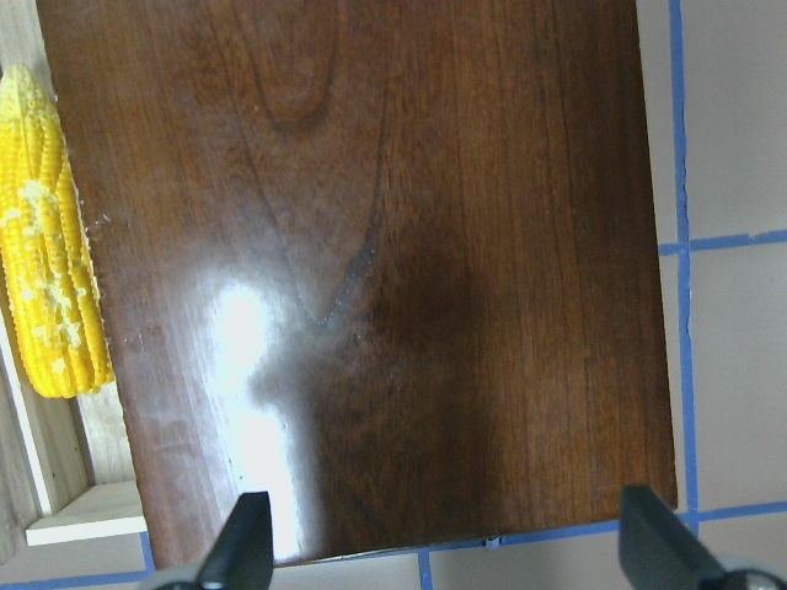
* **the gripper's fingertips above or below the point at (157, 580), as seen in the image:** above
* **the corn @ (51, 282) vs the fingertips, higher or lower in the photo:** higher
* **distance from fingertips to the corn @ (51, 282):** 9.9 inches
